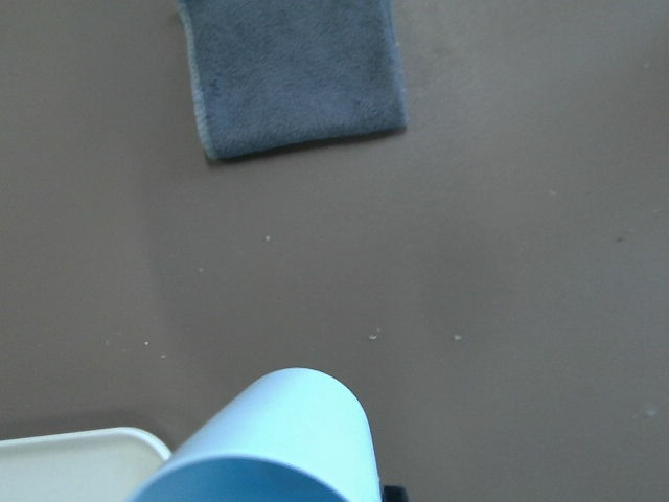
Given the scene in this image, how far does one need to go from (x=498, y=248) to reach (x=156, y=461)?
0.230 metres

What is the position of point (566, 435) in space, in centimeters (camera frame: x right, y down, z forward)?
(12.3, 9.9, 25.7)

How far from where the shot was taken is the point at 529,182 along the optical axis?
274 mm

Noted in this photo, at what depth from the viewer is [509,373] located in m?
0.264

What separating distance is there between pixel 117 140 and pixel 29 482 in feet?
0.700

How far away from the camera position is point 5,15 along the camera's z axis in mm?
325

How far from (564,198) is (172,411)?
25.6 cm

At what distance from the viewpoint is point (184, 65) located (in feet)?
1.005

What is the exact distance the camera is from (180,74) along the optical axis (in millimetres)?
306

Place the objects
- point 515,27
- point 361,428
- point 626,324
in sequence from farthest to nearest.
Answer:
point 515,27 → point 626,324 → point 361,428

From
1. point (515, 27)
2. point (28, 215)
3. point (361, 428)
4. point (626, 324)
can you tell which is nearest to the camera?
point (361, 428)

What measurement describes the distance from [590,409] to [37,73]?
393 millimetres

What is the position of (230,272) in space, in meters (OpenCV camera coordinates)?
(-0.063, 0.014, 0.288)

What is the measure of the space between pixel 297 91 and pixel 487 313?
0.168 metres

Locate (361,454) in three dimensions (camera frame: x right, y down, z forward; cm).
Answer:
(0.9, 6.9, 16.3)

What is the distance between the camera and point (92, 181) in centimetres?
30.4

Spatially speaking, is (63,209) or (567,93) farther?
(63,209)

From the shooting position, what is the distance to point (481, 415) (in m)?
0.263

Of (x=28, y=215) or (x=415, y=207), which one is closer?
(x=415, y=207)

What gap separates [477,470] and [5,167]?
0.341 metres

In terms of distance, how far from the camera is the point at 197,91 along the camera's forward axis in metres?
0.290

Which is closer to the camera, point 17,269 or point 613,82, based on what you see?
point 613,82

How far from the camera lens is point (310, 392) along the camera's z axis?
18.3 cm
